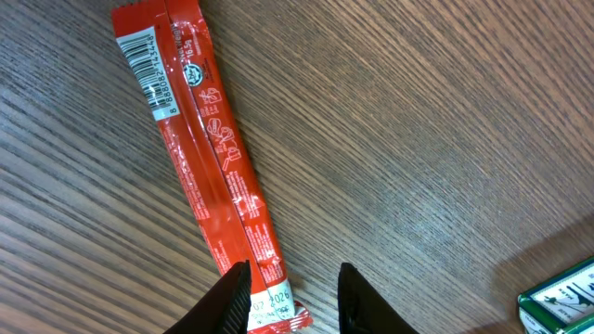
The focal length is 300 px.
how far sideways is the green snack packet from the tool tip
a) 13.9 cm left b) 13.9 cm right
b)
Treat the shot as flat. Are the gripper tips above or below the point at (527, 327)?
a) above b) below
a)
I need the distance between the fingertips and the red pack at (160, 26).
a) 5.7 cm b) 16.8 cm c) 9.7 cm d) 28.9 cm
c)
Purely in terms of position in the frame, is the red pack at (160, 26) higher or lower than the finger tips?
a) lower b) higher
b)
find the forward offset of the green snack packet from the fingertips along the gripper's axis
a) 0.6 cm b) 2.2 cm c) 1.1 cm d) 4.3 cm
d)
